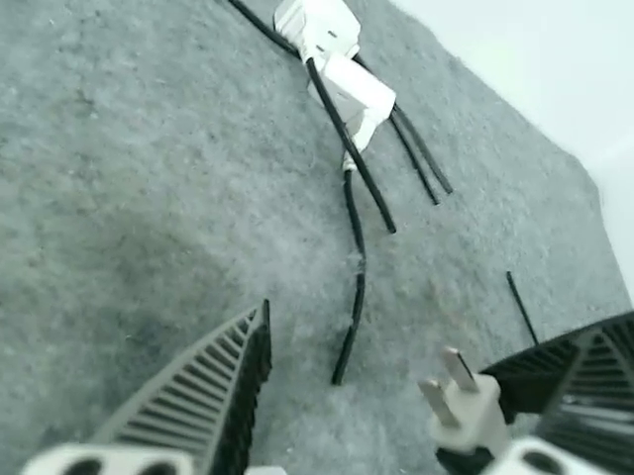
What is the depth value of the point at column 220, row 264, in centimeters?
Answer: ~18.8 centimeters.
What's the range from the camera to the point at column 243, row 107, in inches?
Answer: ~9.2 inches.
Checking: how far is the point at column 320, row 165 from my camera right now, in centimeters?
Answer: ~25.9 centimeters.
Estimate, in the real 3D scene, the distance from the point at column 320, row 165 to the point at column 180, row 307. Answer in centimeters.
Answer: ~12.5 centimeters.
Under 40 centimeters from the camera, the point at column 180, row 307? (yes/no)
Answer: Yes.
